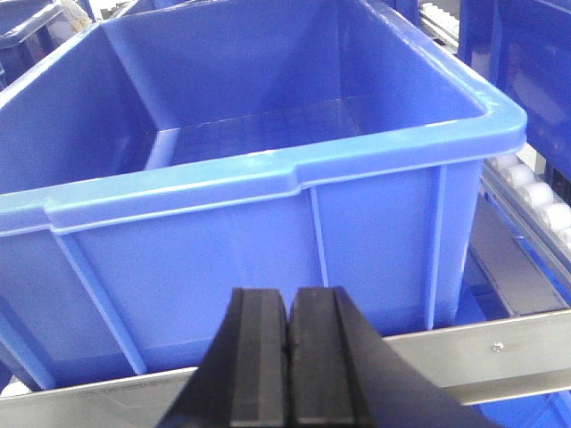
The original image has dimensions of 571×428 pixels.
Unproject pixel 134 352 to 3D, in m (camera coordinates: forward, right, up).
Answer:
(0.284, -0.096, -0.098)

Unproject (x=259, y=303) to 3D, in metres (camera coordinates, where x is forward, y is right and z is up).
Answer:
(0.100, -0.006, -0.024)

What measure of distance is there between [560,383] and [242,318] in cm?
32.7

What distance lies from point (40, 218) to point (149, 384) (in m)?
0.134

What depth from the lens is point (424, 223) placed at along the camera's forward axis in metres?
0.247

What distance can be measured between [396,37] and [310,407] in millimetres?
326

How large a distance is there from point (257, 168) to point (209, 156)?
384 millimetres

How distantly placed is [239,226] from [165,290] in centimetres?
6.4

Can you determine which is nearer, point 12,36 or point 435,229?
point 435,229

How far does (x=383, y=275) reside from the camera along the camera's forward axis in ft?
0.886

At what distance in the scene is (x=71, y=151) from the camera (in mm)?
440

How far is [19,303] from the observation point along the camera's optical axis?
0.842 feet

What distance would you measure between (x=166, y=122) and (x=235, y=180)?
1.596ft

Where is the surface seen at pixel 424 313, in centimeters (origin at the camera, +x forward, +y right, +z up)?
(29.2, 9.2, -7.5)

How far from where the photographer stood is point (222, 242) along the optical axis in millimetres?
239

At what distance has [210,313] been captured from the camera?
272 mm

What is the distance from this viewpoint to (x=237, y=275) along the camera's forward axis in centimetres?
25.6

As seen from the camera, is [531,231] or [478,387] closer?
[478,387]

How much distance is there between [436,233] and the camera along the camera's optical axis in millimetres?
247

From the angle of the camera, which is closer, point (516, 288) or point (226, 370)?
point (226, 370)

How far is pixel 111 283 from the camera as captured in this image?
0.251 m

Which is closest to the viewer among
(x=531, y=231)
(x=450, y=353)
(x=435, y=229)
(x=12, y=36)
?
(x=435, y=229)

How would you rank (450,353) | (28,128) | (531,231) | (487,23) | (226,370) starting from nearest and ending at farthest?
(226,370)
(450,353)
(28,128)
(531,231)
(487,23)
